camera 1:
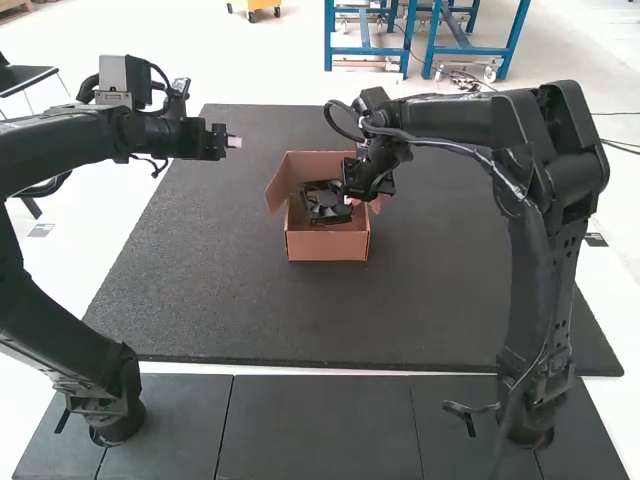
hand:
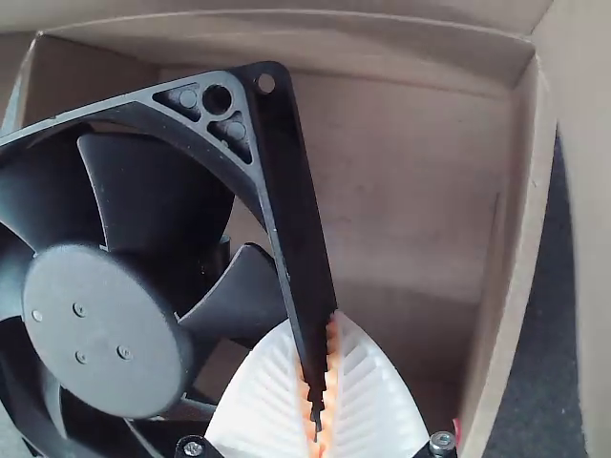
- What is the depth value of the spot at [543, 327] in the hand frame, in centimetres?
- 20.3 cm.
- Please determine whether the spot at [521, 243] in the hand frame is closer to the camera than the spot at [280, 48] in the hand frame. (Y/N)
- Y.
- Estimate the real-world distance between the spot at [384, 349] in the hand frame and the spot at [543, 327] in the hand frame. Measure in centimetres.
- 7.2 cm.
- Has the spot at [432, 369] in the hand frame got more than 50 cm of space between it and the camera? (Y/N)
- N.
